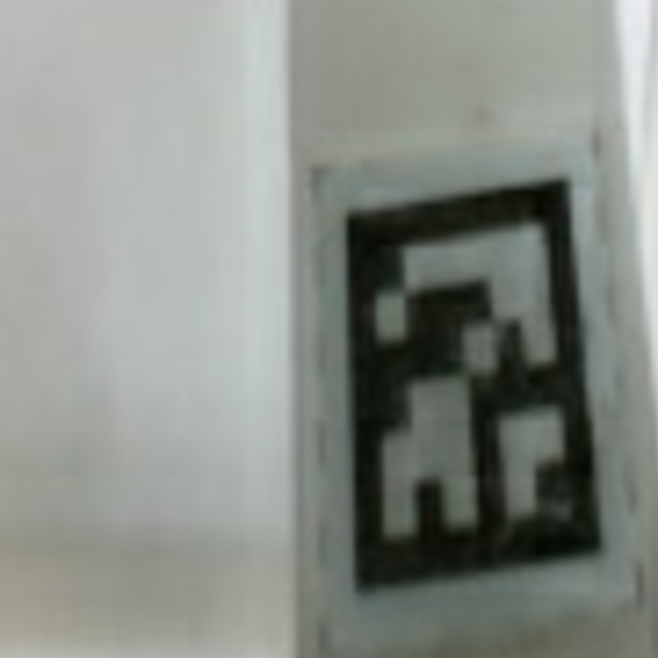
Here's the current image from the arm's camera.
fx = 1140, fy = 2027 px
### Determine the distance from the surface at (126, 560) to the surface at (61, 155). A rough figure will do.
Approximately 5 cm.

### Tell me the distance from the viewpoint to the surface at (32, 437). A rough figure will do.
Approximately 23 cm.

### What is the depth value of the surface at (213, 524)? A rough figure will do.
Approximately 24 cm.

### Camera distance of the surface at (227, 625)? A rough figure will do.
Approximately 22 cm.

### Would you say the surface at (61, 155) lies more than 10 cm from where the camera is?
Yep.

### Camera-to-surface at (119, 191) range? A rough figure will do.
Approximately 22 cm.

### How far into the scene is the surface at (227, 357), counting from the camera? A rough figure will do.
Approximately 23 cm.

